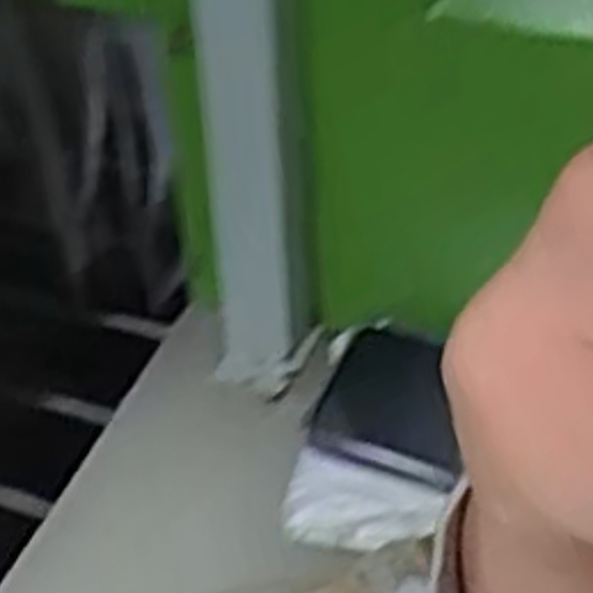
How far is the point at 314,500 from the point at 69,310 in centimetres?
27.0

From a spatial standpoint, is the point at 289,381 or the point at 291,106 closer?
the point at 291,106

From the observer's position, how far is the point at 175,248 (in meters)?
0.68

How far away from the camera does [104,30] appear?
619 mm

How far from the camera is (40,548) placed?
55.2cm

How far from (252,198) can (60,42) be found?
158 millimetres

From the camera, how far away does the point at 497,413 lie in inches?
6.64

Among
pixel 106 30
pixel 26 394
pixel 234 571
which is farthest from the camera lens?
pixel 26 394

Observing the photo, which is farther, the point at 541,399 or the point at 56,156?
the point at 56,156

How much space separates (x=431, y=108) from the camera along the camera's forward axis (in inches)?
25.41

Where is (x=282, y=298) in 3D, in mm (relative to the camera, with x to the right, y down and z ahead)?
(-6, 1, 615)

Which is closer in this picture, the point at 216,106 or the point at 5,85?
the point at 216,106

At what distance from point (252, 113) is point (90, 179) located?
6.79 inches

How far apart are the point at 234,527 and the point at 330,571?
0.04m

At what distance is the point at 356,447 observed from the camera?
563mm

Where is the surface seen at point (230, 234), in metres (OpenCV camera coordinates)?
(-0.029, -0.026, 0.602)

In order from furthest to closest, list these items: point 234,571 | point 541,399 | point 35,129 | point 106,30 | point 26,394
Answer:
point 26,394 > point 35,129 > point 106,30 > point 234,571 > point 541,399

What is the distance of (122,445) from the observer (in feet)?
1.97

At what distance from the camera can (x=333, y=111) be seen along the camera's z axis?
23.15 inches

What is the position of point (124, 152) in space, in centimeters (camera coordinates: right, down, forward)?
(-8.5, -7.2, 69.4)

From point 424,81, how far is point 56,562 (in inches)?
10.42

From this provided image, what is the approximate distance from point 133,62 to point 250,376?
15.7 cm
